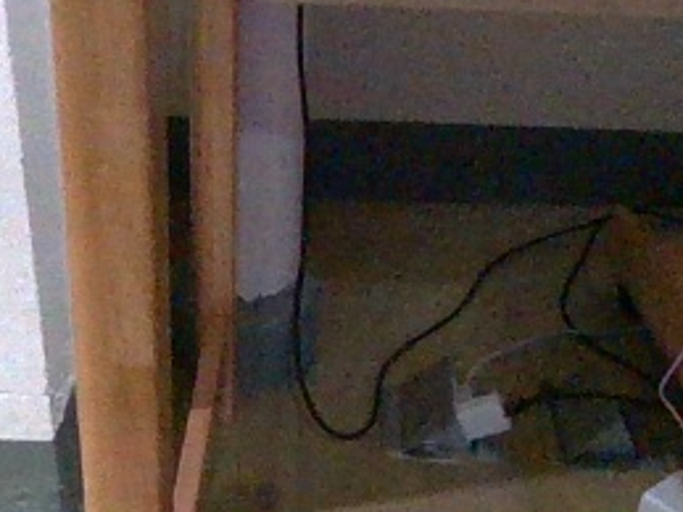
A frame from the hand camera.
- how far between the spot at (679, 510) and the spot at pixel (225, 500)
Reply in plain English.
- Approximately 39.5 cm.
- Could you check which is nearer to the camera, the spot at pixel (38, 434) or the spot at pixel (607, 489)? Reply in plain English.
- It's the spot at pixel (38, 434).
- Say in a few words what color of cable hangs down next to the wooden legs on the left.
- A black cable
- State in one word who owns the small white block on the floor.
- Unknown
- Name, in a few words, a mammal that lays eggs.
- The platypus
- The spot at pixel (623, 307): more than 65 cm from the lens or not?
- yes
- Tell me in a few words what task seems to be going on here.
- Unclear; no task is evident
